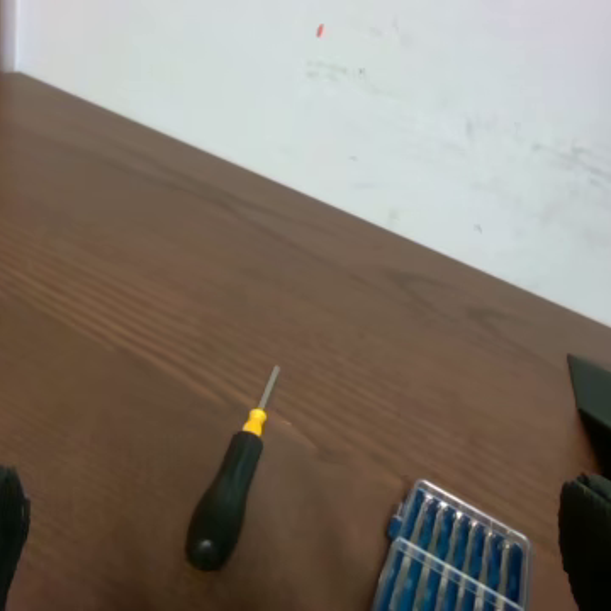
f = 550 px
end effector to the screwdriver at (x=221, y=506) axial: 120mm
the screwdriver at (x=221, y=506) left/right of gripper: Left
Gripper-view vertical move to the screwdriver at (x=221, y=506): Down
